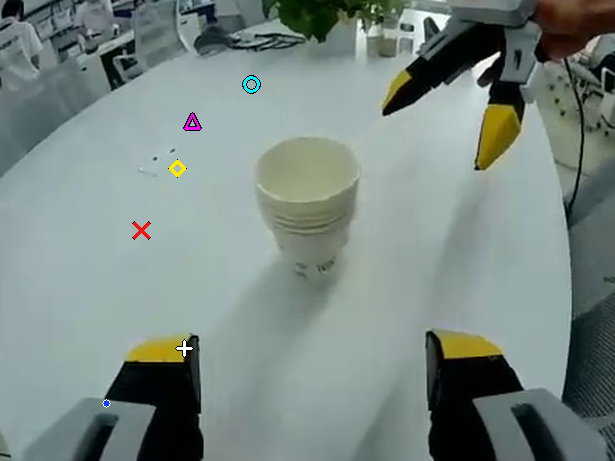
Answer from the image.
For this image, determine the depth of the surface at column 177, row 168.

0.411 m

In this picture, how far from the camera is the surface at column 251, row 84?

0.606 m

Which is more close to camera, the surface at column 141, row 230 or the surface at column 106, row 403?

The surface at column 106, row 403

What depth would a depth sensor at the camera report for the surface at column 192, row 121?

0.506 m

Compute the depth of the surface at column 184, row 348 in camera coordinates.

0.095 m

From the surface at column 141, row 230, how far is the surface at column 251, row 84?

0.441 m

